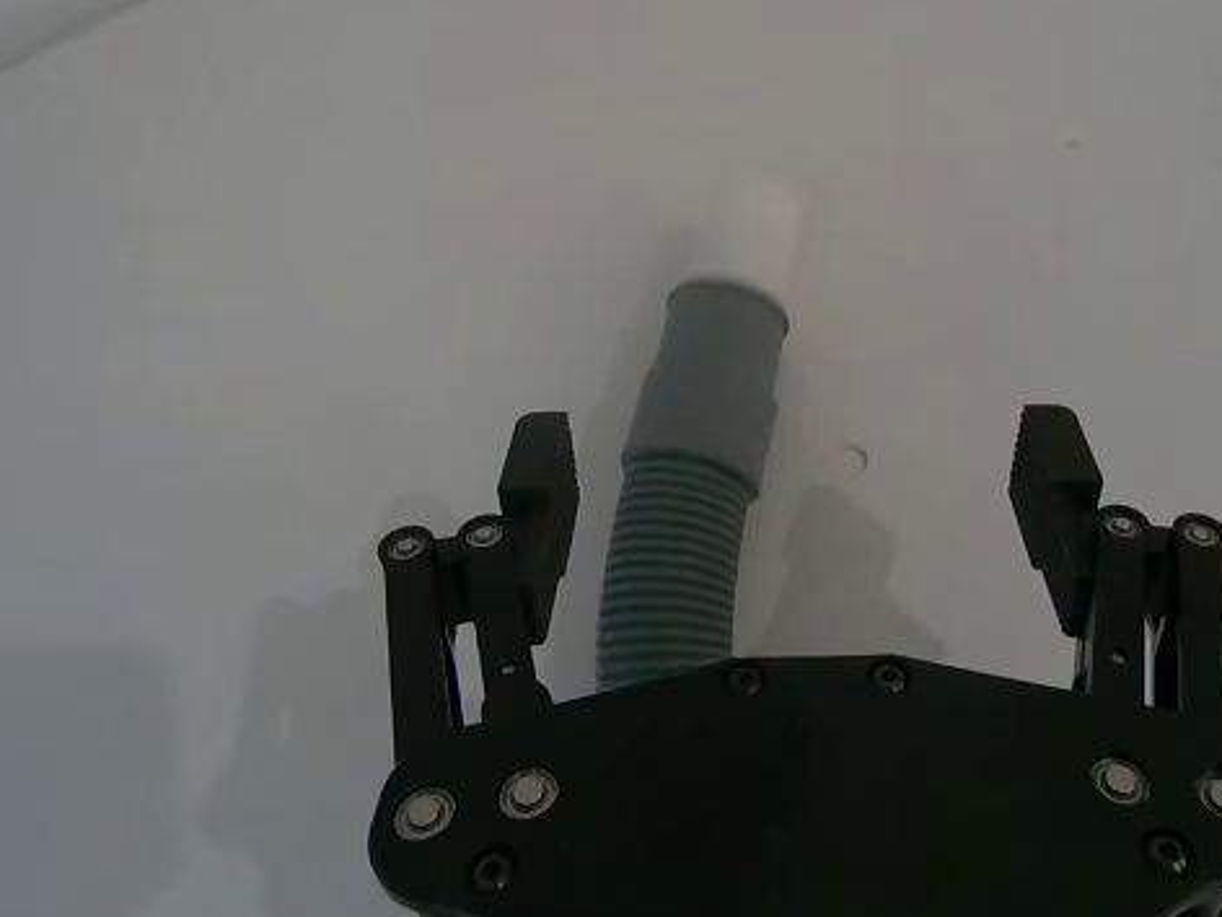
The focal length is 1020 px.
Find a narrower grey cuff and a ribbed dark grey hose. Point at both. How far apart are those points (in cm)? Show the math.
Narrower grey cuff: at (708, 374), depth ≈ 18.4 cm
Ribbed dark grey hose: at (669, 571), depth ≈ 16.6 cm
Offset across the image ≈ 3.2 cm
Depth offset = 18.4 - 16.6 = 1.8 cm
Straight-line distance = √(offset across the image² + depth offset²) = √(3.2² + 1.8²) = 3.7 cm
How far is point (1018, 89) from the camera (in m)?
0.238
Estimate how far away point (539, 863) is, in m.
0.090
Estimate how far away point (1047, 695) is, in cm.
10.5
